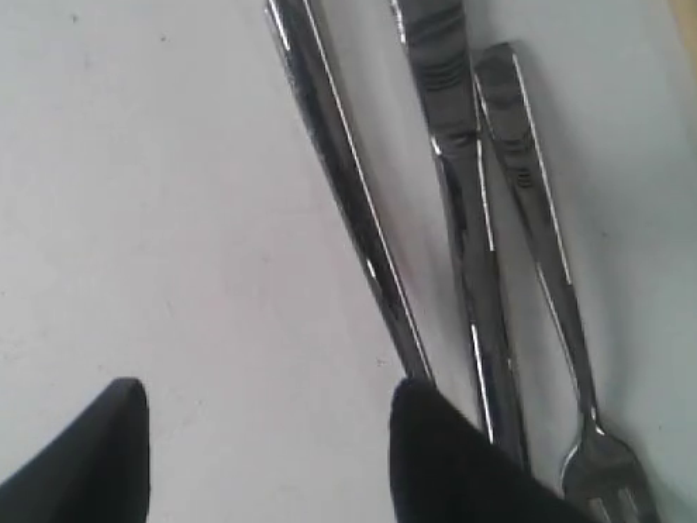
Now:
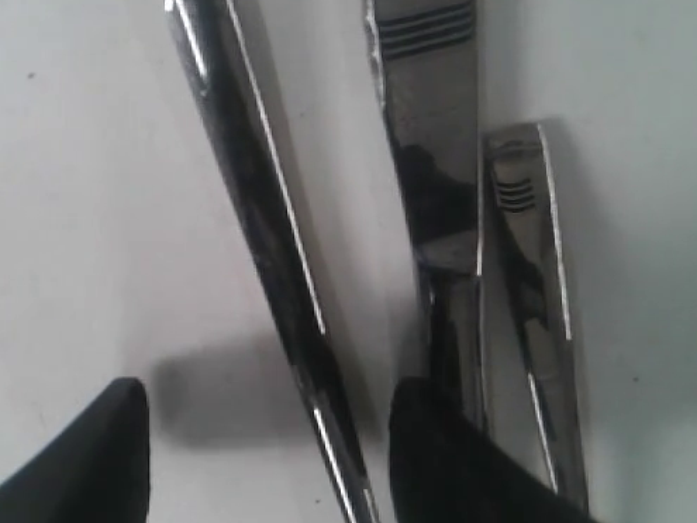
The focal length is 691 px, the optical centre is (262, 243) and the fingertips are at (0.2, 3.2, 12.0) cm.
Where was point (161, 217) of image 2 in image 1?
[251, 134]
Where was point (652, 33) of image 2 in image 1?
out of view
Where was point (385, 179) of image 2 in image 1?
[407, 95]
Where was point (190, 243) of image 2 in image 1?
[272, 150]
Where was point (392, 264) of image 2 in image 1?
[416, 160]
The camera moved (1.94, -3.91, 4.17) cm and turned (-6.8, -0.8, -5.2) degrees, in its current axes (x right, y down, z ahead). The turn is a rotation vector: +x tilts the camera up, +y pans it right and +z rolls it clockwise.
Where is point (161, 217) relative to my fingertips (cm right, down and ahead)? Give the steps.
Match in image 1: (251, 134)
Lens distortion: small
Without the rotation = (251, 134) rotated by (6.8, 0.8, 5.2) degrees = (274, 48)
Disparity in y = 48 - 217 = -169 px
Pixels from centre = 48 - 243 = -195 px
Depth = (focal length × move down - pixels from centre × move ahead) / disparity = (691 × (-3.91) - (-195) × 4.17) / (-169) = (-2701.81 - (-813.15)) / (-169) = -1888.66 / (-169) = 11.2 cm
Right of the camera = (x - centre x) × depth / focal length = (161 - 262) × 11.2 / 691 = -1.6 cm
Down from the camera = (y - centre y) × depth / focal length = (217 - 243) × 11.2 / 691 = -0.4 cm
From the fingertips = (right, down, depth) - fingertips = (-1.6, -0.4, 11.2) - (0.2, 3.2, 12.0) = (-1.8, -3.6, -0.8) cm
Is that point where the fingertips would close? no
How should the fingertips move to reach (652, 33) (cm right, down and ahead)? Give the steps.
Match in image 1: out of view, so can't triangulate
Estimated depth ≈ 10.4 cm
Right of the camera = (x - centre x) × depth / focal length = (652 - 262) × 10.4 / 691 = 5.9 cm
Down from the camera = (y - centre y) × depth / focal length = (33 - 243) × 10.4 / 691 = -3.2 cm
From the fingertips = (right, down, depth) - fingertips = (5.9, -3.2, 10.4) - (0.2, 3.2, 12.0) = (5.7, -6.4, -1.6) cm
Is that point where the fingertips would close? no
